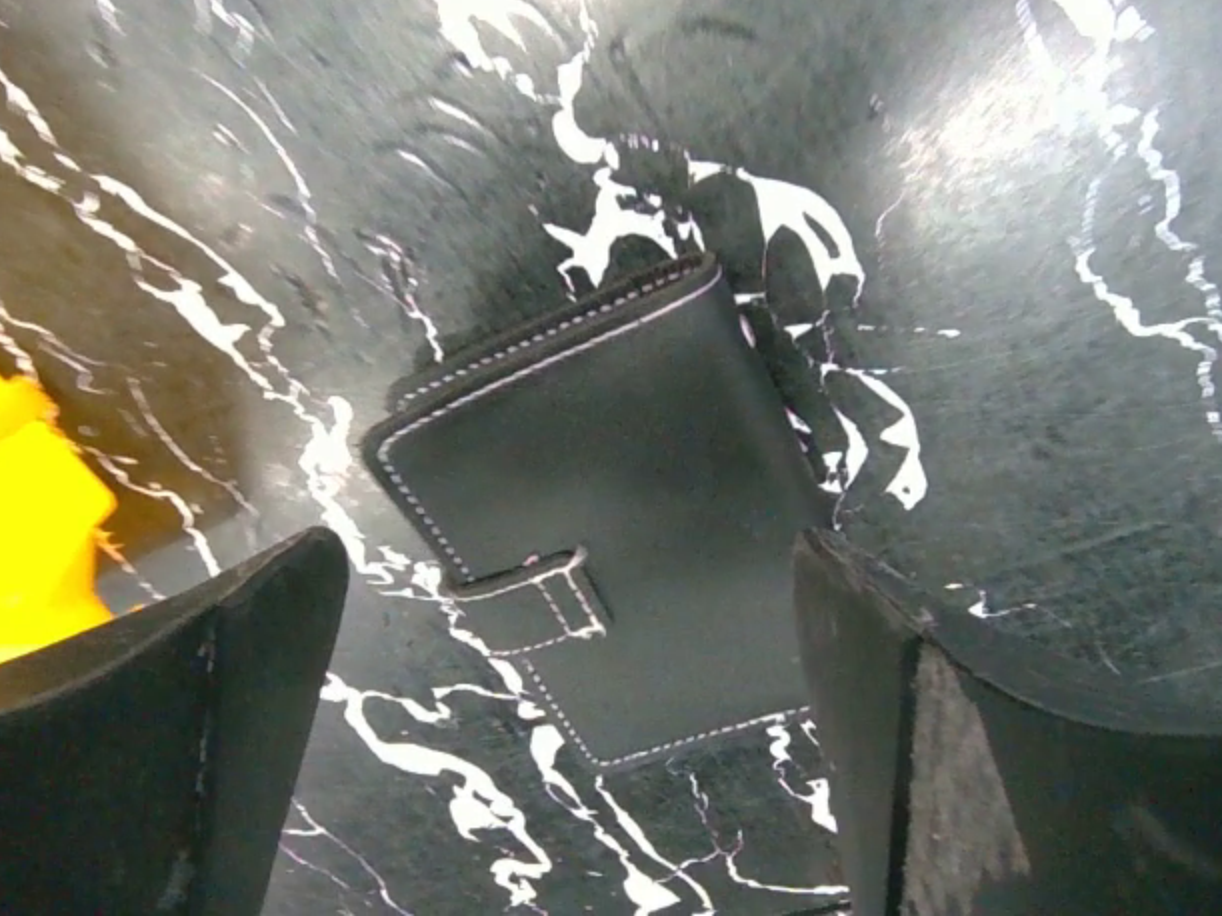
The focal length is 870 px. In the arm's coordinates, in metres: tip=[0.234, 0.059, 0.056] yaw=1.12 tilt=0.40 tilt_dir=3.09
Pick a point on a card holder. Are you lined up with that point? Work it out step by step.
Card holder: at (585, 461)
Where the gripper would land: (581, 488)
Offset right in the picture ≈ 0.001 m
Offset up in the picture ≈ 0.006 m
Picture right, in the arm's axes = (cos(yaw), sin(yaw)) = (cos(1.12), sin(1.12)) = (0.436, 0.900)
Picture up, in the arm's axes = (-sin(yaw), cos(yaw)) = (-0.900, 0.436)
Move = offset right · picture right + offset up · picture up = 0.001 · (0.436, 0.900) + 0.006 · (-0.900, 0.436) = (-0.005, 0.004) m
Goal = tip + move = (0.234, 0.059) + (-0.005, 0.004) = (0.229, 0.063) m
Distance to move = √((-0.005)² + 0.004²) = 0.006 m
Lined up (within 0.02 m)? 0.006 < 0.02, so yes
